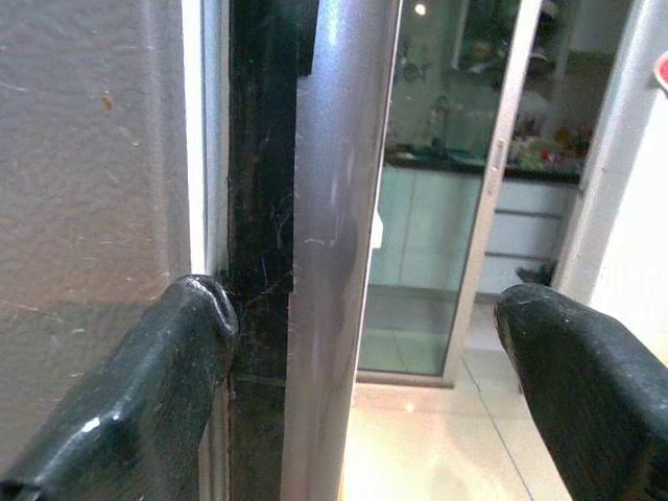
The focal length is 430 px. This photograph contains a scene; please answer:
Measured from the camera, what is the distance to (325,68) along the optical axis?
0.082 metres

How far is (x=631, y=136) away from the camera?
108.1 centimetres

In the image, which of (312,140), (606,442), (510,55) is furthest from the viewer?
(510,55)

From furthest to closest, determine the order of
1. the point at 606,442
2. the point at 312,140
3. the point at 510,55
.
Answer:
1. the point at 510,55
2. the point at 312,140
3. the point at 606,442

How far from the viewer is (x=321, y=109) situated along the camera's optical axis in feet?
0.275

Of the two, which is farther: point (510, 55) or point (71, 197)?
point (510, 55)

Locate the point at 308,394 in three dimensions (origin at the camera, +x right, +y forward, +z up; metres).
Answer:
(-0.008, 0.109, -0.036)

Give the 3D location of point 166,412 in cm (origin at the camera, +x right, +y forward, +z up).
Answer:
(-2.6, 6.5, -2.4)

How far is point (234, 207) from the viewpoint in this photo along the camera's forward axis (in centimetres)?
9.1

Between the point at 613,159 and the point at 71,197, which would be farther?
the point at 613,159

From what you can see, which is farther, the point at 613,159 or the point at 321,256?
the point at 613,159

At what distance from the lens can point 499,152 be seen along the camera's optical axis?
1.108m

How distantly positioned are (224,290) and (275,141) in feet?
0.106

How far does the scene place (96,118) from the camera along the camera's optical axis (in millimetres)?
86

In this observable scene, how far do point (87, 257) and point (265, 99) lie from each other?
5.6 cm

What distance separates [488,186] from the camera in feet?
3.773

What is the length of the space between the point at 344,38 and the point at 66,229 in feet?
0.241

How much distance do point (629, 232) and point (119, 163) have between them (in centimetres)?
137.0

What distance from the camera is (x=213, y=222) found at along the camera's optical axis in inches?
3.61

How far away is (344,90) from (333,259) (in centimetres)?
3.7

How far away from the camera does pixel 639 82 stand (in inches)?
41.48

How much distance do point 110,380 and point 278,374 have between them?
48 millimetres

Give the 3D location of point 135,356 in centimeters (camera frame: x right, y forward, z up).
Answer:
(-3.1, 6.6, -1.6)
